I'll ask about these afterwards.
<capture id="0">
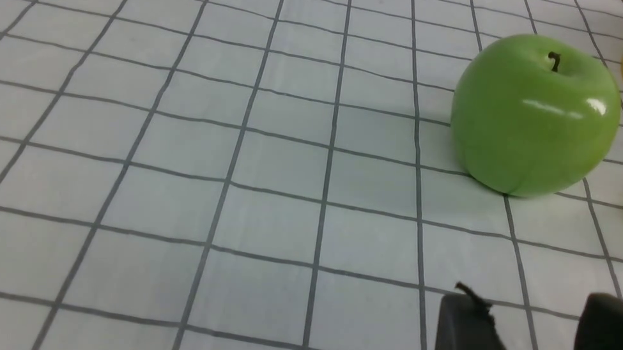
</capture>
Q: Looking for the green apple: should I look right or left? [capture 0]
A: right
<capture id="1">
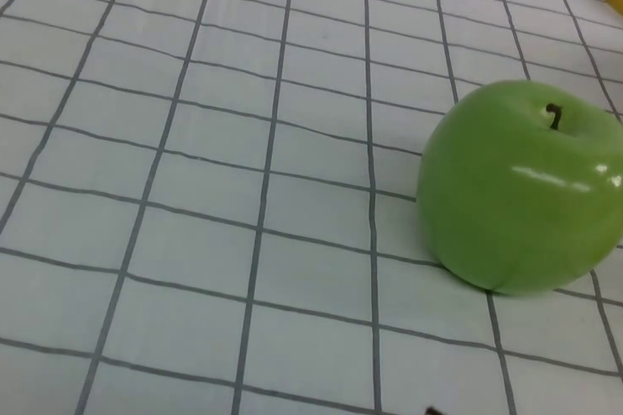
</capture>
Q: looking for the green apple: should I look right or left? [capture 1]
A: right
